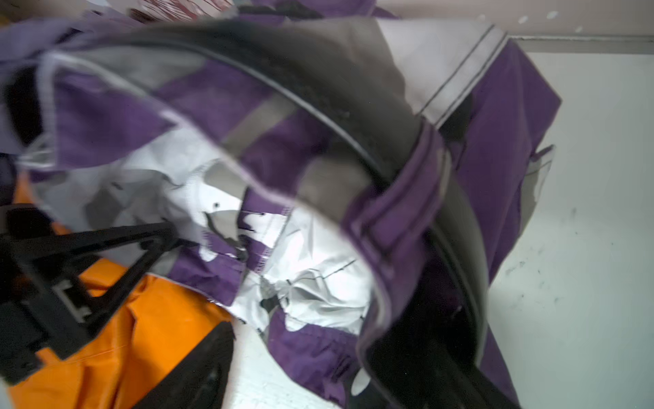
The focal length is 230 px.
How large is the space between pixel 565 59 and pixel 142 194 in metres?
0.486

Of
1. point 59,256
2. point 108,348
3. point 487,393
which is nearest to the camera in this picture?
point 487,393

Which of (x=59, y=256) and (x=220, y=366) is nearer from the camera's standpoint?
(x=220, y=366)

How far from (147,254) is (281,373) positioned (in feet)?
0.587

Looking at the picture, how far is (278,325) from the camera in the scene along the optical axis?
0.209 metres

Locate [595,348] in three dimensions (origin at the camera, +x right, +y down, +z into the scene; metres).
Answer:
(0.250, 0.126, 0.211)

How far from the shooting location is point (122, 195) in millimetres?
195

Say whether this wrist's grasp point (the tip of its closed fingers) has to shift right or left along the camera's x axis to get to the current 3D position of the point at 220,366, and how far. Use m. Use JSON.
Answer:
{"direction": "left", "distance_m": 0.038}

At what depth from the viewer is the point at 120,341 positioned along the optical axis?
227 millimetres

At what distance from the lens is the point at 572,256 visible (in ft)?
0.758

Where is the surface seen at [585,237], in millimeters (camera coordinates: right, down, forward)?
(265, 34, 233)

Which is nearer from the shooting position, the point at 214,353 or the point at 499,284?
the point at 214,353

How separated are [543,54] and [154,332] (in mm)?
543

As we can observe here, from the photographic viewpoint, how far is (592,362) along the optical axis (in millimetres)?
209

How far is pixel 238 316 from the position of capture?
8.83 inches

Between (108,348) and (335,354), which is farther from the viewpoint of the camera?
(108,348)

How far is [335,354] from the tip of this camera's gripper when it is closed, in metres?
0.108

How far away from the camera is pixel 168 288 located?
9.47 inches

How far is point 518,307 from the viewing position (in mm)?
228

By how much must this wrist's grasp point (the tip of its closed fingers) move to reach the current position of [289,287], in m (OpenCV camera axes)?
(-0.034, 0.023, 0.117)

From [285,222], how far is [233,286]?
92 mm

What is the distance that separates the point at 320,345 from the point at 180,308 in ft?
0.509

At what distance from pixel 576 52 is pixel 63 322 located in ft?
1.786

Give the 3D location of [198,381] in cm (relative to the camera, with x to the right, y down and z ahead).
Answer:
(-3.8, 5.0, 6.9)

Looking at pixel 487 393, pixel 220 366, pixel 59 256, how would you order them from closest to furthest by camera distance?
pixel 487 393, pixel 220 366, pixel 59 256

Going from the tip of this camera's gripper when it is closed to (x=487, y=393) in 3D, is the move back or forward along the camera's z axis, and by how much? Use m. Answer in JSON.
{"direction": "back", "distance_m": 0.034}

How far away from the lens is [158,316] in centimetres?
23.7
